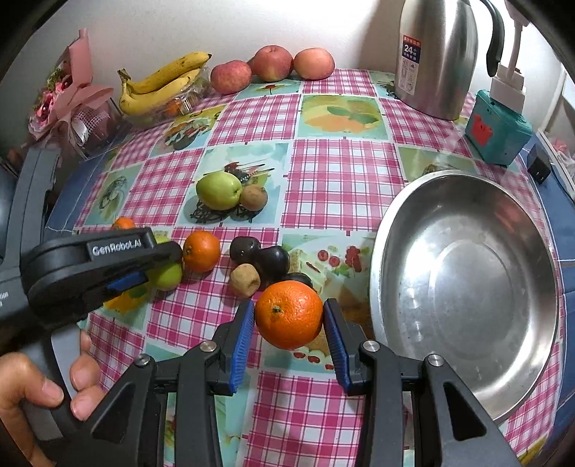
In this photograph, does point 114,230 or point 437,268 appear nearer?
point 114,230

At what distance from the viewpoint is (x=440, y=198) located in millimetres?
175

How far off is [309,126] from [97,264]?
0.886 feet

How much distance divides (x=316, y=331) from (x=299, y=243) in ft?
0.312

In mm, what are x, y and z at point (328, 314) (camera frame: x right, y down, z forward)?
(20, 40, 104)

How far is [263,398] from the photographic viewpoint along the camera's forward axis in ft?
0.451

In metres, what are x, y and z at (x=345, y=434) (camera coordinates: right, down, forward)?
(0.044, 0.149, 0.110)

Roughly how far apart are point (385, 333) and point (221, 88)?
44.3cm

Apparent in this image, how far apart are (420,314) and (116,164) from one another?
52.8 cm

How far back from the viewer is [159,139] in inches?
12.68

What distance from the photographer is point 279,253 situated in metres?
0.172

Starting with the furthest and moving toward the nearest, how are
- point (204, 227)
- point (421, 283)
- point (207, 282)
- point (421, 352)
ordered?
point (204, 227), point (207, 282), point (421, 283), point (421, 352)

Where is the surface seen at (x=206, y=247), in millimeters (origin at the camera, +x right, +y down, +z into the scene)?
(-68, 11, 177)

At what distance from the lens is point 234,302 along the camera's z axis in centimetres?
17.9

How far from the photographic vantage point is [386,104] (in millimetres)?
277

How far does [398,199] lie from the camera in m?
0.162

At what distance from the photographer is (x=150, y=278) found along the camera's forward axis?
167 mm

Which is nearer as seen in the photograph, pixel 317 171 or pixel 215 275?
pixel 215 275

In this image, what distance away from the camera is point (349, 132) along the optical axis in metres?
0.250

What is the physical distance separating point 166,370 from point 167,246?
0.125m

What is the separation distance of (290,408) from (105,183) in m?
0.459

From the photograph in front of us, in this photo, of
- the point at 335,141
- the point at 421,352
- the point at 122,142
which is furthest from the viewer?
the point at 122,142

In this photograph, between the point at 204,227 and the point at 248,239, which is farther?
the point at 204,227
